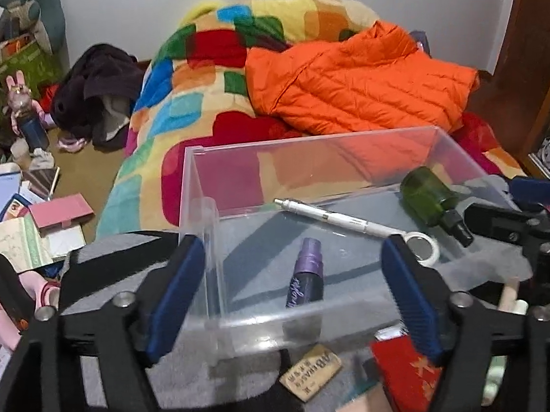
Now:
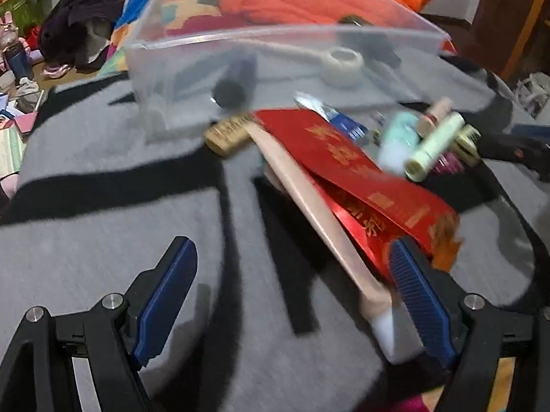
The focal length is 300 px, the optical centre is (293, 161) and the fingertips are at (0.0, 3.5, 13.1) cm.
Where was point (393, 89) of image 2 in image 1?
[465, 273]
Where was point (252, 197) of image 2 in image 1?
out of view
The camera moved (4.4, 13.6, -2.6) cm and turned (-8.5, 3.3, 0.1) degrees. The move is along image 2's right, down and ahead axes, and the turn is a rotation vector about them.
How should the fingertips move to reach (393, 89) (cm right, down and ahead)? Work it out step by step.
Same point in image 1: (465, 273)
Lens distortion: too large to triangulate
Estimated depth ~ 25.3 cm
Right of the camera ~ 8.9 cm
Down from the camera ~ -6.5 cm
From the fingertips = (right, down, depth) - fingertips = (8.9, -6.5, 25.3) - (0.0, 3.5, 13.1) = (8.9, -10.0, 12.2) cm
Between the fingers? no
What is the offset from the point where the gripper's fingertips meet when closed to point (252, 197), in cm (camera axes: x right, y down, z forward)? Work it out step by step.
Same point in image 1: out of view, so can't triangulate
Estimated depth ~ 17.7 cm
Right of the camera = (x - centre x) * depth / focal length = (252 - 293) * 17.7 / 300 = -2.4 cm
Down from the camera = (y - centre y) * depth / focal length = (197 - 161) * 17.7 / 300 = 2.1 cm
From the fingertips = (right, down, depth) - fingertips = (-2.4, 2.1, 17.7) - (0.0, 3.5, 13.1) = (-2.4, -1.4, 4.6) cm
Between the fingers? no
